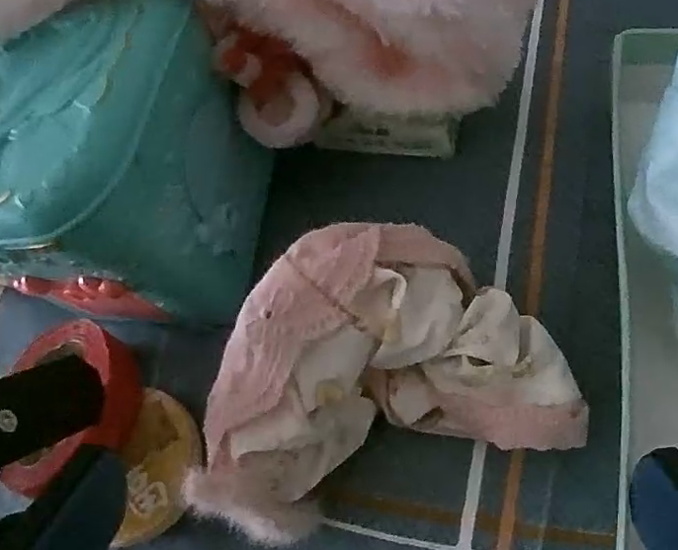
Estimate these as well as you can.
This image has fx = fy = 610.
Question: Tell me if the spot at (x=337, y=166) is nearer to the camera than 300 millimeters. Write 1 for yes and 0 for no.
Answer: 1

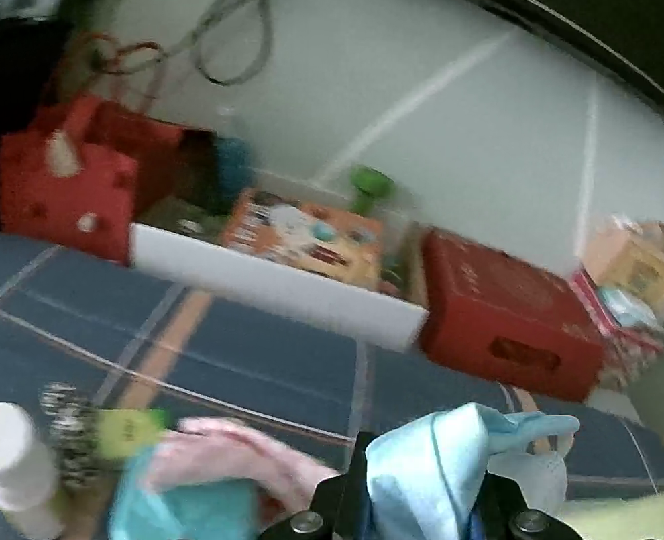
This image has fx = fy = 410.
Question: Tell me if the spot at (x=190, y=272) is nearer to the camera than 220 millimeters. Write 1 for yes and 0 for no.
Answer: 0

